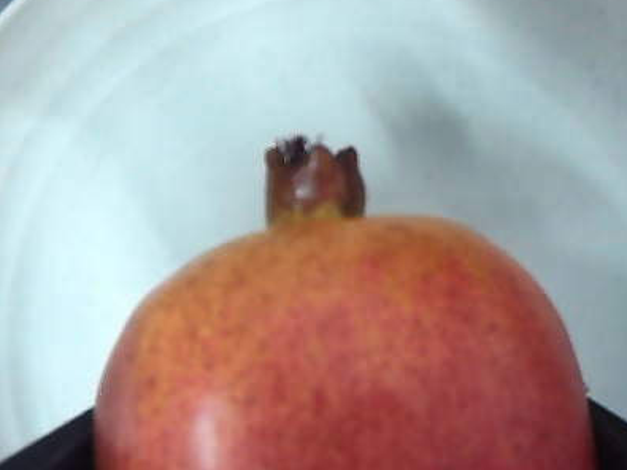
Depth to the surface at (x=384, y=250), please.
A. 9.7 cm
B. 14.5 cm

A

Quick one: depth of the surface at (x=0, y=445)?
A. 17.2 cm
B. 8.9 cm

A

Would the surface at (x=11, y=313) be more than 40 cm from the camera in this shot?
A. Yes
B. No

B

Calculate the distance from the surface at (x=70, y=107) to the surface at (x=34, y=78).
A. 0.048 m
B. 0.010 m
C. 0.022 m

B

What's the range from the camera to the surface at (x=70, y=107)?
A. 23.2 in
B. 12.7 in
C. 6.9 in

C

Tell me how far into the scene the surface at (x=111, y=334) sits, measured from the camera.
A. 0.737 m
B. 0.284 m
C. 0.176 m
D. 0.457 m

C

